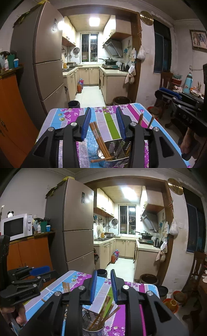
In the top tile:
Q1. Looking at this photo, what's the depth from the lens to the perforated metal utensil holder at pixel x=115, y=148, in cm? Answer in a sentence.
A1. Relative to the camera, the perforated metal utensil holder at pixel x=115, y=148 sits at a depth of 24.0 cm.

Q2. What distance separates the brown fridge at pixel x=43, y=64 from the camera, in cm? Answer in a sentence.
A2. Looking through the camera, the brown fridge at pixel x=43, y=64 is about 58.0 cm away.

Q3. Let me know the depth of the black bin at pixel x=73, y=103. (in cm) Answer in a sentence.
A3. In this image, the depth of the black bin at pixel x=73, y=103 is roughly 155.9 cm.

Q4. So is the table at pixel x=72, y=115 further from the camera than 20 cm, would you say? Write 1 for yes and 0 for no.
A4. 1

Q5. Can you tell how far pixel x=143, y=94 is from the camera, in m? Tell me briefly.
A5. The depth of pixel x=143, y=94 is 1.532 m.

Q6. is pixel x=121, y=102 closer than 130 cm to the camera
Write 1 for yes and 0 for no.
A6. 0

